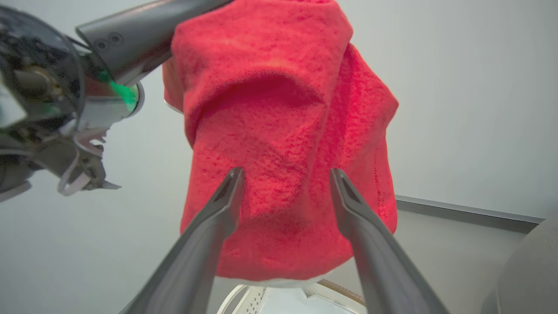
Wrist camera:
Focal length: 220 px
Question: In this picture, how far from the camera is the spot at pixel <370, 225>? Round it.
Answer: Somewhere near 7 centimeters.

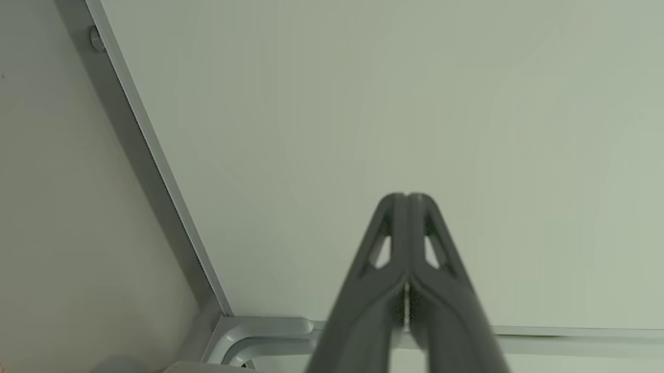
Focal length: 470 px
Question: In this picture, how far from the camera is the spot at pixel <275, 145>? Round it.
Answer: Somewhere near 70 centimeters.

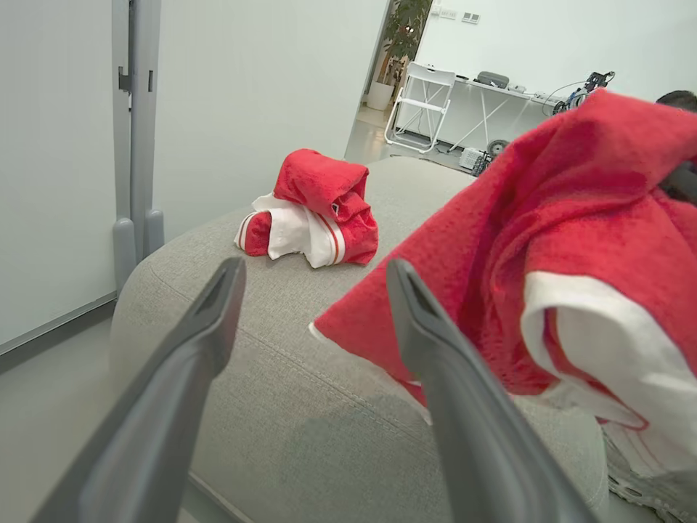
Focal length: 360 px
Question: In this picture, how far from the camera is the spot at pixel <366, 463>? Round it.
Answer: Somewhere near 31 centimeters.

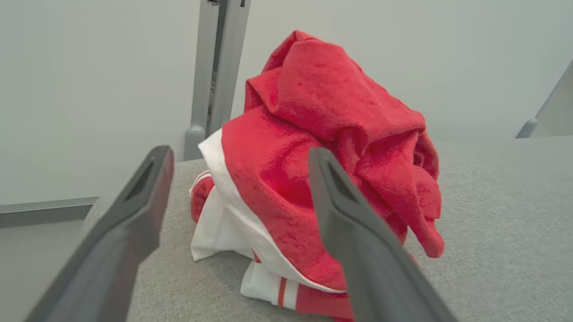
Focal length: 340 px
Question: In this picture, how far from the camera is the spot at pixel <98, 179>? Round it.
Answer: Somewhere near 62 centimeters.

